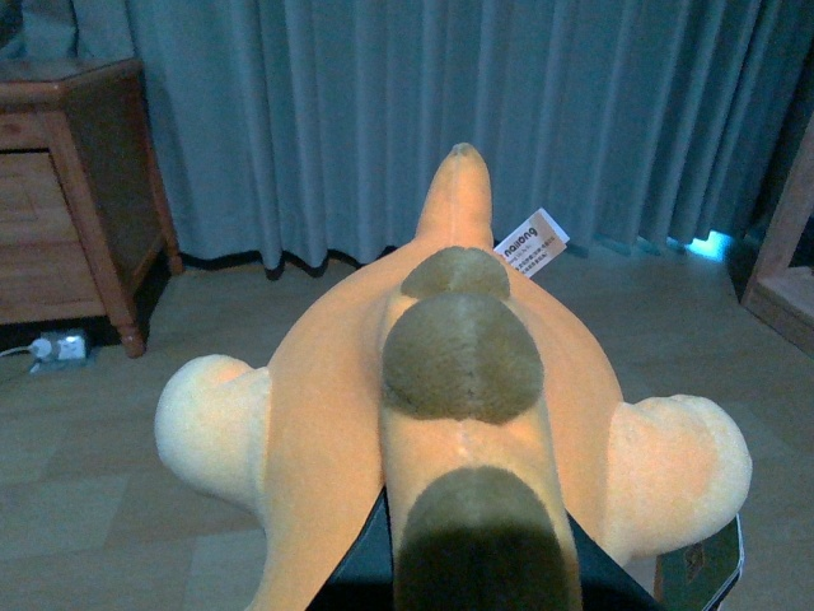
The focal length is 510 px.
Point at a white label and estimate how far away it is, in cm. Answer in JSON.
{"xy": [538, 241], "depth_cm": 21.4}
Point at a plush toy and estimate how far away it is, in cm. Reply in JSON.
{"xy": [439, 381], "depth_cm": 7.3}
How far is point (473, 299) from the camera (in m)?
0.080
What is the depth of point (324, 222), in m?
1.264
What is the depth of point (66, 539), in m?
0.672
